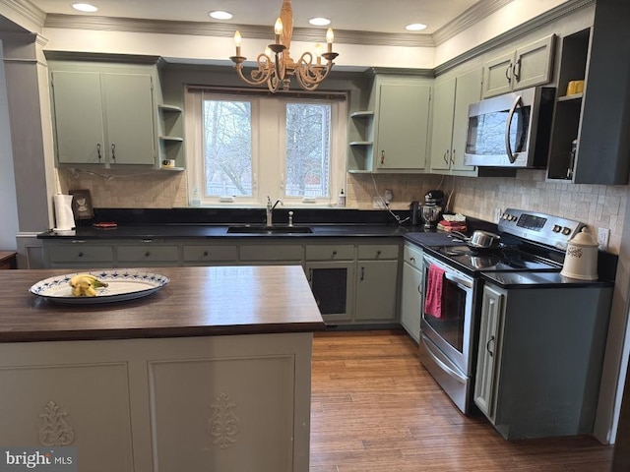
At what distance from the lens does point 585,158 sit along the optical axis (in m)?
2.14

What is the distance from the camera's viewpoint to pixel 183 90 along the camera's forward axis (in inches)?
154

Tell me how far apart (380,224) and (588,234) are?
216 centimetres

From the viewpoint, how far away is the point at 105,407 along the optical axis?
5.21 ft

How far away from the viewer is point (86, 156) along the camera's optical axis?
11.7ft

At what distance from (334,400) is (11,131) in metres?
3.22

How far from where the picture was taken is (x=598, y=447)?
232 cm

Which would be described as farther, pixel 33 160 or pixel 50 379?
pixel 33 160

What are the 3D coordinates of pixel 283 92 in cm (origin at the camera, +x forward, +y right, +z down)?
(405, -30, -136)

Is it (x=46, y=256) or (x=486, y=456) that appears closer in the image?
(x=486, y=456)

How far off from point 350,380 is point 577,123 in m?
2.13

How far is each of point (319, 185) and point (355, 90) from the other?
97 centimetres

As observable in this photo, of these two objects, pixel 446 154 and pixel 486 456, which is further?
pixel 446 154

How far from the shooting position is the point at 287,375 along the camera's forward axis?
5.41 feet

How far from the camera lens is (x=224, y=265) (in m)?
3.59

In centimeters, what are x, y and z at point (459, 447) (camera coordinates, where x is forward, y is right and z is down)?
(232, 79, 116)

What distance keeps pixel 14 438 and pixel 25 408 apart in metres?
0.12

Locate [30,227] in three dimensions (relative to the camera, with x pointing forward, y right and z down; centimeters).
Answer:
(346, -232, -7)

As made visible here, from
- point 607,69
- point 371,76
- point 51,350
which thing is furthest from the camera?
point 371,76

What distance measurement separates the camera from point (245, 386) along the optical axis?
164cm

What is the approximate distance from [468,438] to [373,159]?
7.90 ft

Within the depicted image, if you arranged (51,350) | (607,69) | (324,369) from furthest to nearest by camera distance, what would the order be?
(324,369), (607,69), (51,350)

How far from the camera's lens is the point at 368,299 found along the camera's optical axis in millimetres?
3781
